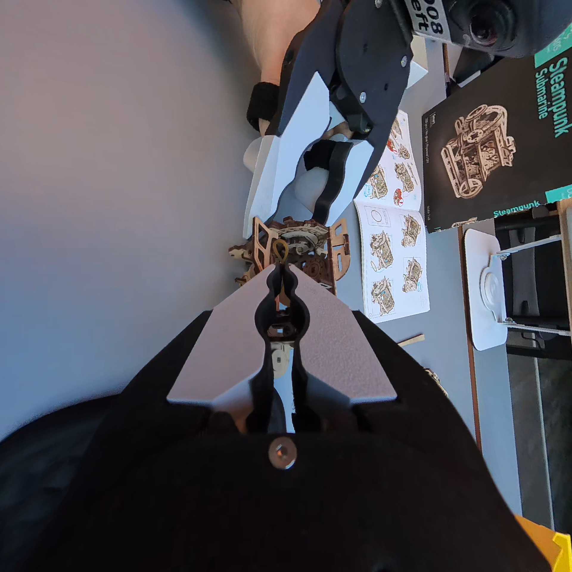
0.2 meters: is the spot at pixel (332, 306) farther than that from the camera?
nope

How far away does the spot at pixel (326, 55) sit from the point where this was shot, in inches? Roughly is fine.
roughly 5 inches

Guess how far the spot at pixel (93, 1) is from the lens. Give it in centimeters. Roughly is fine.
roughly 16 centimeters

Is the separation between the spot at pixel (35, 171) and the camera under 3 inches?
nope

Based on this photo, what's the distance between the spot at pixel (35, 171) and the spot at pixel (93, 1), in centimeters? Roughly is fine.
roughly 13 centimeters

